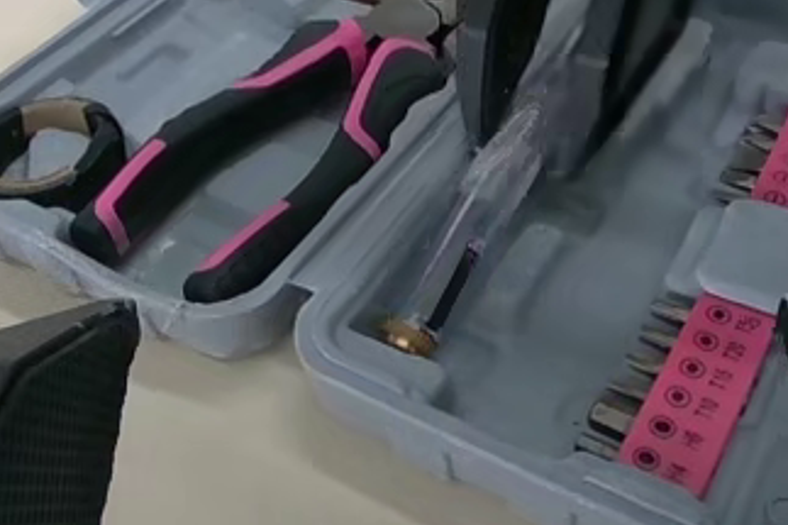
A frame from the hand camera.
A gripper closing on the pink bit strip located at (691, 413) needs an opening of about 0.6 inches.
